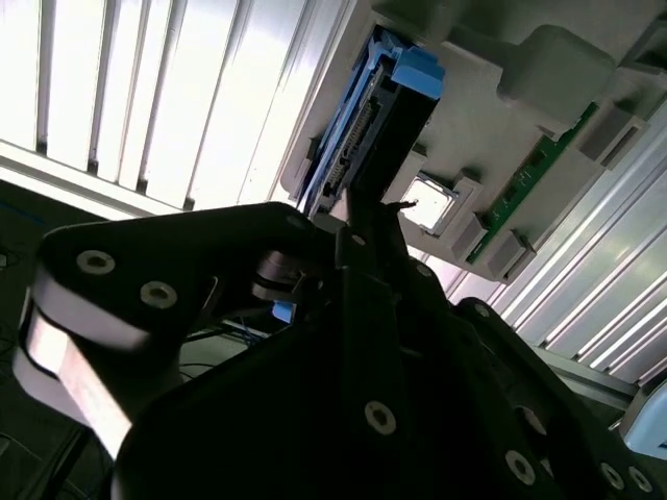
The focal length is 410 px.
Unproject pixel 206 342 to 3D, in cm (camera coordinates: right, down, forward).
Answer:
(-41.4, 31.3, 135.9)

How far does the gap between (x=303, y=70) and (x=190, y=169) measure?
118 mm

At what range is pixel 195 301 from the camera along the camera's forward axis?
0.079 meters

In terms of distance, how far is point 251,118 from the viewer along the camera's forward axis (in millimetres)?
298

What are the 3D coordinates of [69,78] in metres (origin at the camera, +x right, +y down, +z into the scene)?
(-0.187, -0.120, 0.289)

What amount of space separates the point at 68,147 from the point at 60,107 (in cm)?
3.1

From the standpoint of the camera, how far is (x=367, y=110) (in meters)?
0.143

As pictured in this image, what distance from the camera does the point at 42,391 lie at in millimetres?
85

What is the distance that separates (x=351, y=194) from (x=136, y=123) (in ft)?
0.752

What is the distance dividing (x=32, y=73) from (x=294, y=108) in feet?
0.613

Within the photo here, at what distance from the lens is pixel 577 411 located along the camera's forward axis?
93 mm

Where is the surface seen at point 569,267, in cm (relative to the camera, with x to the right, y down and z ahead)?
(20.4, 1.7, 35.1)

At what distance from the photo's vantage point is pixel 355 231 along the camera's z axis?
0.124 m

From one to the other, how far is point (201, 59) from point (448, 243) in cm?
22.7

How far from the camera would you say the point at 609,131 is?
0.881 feet

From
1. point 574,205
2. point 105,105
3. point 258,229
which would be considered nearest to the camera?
point 258,229

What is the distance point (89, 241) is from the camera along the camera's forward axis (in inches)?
3.12

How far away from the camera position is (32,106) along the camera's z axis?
302 mm

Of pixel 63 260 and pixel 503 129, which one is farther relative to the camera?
pixel 503 129

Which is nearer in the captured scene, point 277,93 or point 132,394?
point 132,394

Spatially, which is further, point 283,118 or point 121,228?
point 283,118

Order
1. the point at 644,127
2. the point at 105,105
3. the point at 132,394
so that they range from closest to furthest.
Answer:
the point at 132,394, the point at 644,127, the point at 105,105

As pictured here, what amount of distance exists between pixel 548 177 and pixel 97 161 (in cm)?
34.7
